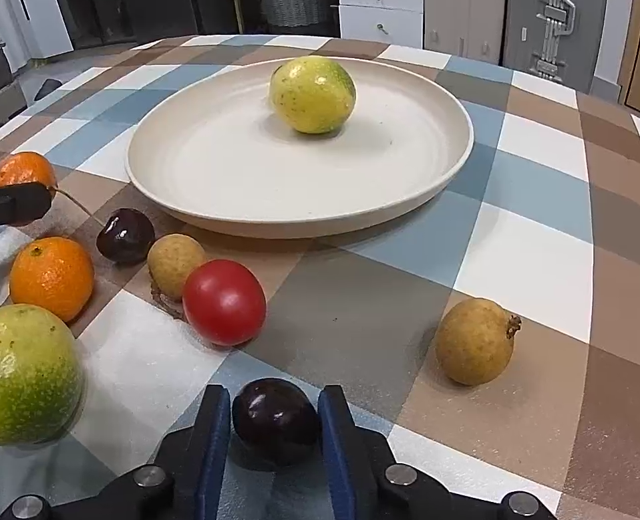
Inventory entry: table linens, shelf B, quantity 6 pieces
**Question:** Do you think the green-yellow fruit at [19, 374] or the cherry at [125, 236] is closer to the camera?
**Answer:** the green-yellow fruit

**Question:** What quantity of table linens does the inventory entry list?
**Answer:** The entry lists 6 pieces.

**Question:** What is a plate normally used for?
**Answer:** It is used for holding and serving food.

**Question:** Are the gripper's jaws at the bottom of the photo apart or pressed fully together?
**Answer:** Apart

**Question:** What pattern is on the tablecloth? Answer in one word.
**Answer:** Checkered

